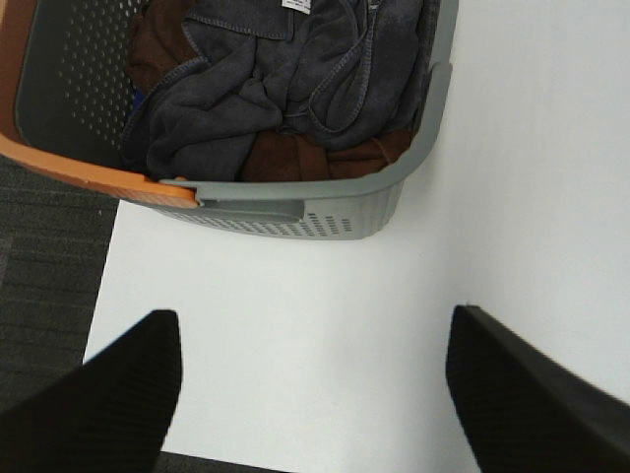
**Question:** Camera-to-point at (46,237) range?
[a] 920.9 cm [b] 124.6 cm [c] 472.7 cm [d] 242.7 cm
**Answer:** b

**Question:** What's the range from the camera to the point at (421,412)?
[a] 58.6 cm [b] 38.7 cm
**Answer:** b

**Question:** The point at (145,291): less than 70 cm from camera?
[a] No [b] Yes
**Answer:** b

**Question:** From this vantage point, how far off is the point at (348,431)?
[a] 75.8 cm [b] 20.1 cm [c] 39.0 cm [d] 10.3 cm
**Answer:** c

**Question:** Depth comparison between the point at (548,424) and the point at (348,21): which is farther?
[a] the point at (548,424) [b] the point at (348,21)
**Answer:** b

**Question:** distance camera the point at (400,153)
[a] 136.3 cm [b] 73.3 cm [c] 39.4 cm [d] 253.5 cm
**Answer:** c

